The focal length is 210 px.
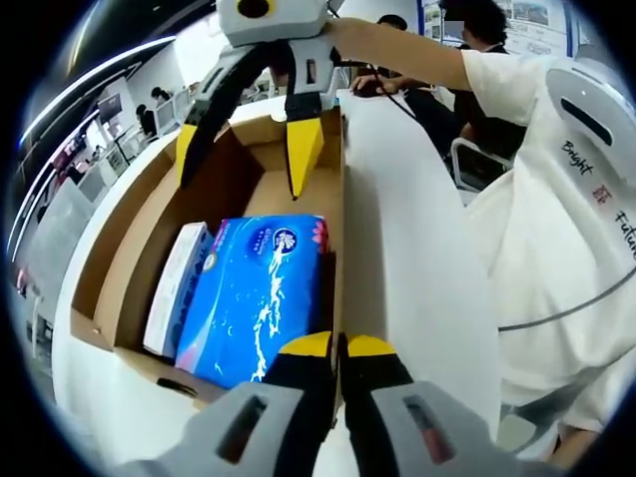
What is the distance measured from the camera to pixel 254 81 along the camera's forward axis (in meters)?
0.148

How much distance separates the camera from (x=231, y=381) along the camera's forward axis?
94mm

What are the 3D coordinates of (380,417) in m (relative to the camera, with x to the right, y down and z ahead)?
(0.016, 0.049, 0.040)

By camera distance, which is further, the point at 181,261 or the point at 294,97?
the point at 181,261

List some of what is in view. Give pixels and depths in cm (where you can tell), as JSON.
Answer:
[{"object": "blue tissue pack", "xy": [260, 296], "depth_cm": 12.4}, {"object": "shoe box", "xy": [128, 248]}, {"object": "white carton", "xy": [178, 288], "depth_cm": 13.0}]

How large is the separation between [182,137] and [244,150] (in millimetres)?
150

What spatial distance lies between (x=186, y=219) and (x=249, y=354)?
5.70 inches

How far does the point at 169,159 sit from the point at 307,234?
12.80 inches

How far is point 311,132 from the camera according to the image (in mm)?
113

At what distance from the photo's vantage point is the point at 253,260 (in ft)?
0.458

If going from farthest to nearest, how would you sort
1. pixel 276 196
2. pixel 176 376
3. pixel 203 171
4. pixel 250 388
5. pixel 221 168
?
pixel 276 196 > pixel 221 168 > pixel 203 171 > pixel 176 376 > pixel 250 388

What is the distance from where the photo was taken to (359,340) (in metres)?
0.090

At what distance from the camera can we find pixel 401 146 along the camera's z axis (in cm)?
31.5

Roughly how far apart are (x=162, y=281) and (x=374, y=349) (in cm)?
16.3

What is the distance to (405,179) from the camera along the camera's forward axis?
10.28 inches

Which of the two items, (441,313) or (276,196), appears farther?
(276,196)

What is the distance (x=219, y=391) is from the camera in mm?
84

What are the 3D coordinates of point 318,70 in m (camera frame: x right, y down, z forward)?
(-0.002, -0.114, 0.109)
